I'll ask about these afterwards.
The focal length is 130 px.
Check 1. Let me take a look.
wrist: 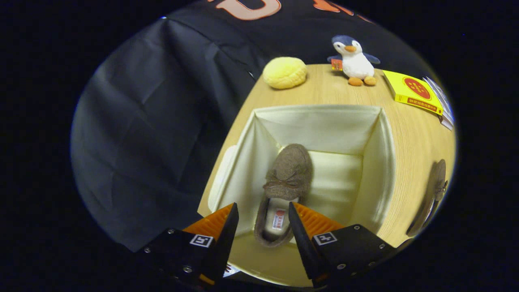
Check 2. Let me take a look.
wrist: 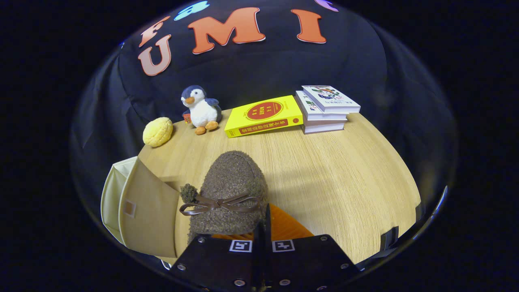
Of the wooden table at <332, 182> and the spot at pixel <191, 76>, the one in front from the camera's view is the wooden table at <332, 182>.
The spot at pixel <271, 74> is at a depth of 55 centimeters.
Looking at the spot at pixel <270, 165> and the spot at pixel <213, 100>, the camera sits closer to the spot at pixel <270, 165>.
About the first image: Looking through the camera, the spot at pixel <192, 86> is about 57 centimeters away.
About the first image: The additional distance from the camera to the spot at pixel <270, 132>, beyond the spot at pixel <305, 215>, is 15 centimeters.
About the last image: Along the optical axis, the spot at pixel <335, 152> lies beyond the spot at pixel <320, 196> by 8 centimeters.
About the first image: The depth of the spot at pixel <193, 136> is 67 centimeters.
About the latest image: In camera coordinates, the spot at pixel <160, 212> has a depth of 20 centimeters.
